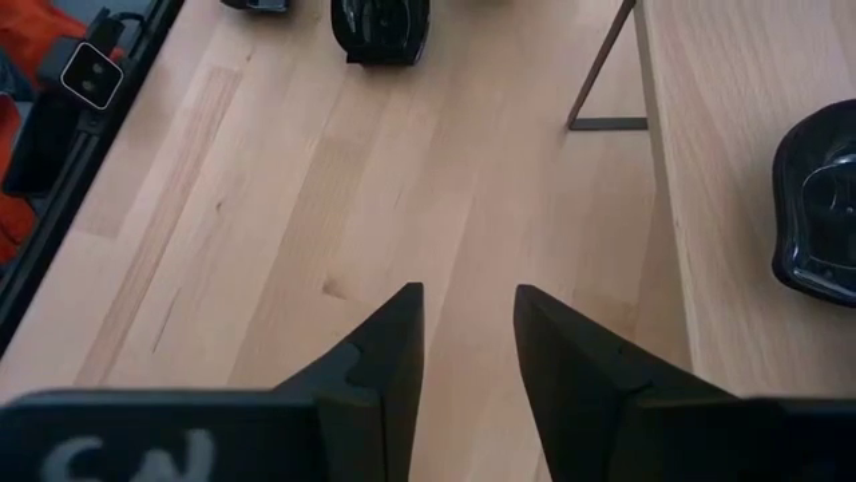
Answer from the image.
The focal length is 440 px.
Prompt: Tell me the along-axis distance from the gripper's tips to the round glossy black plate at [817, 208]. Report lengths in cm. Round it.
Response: around 6 centimetres

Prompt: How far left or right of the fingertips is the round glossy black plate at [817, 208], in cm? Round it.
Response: 13 centimetres to the right

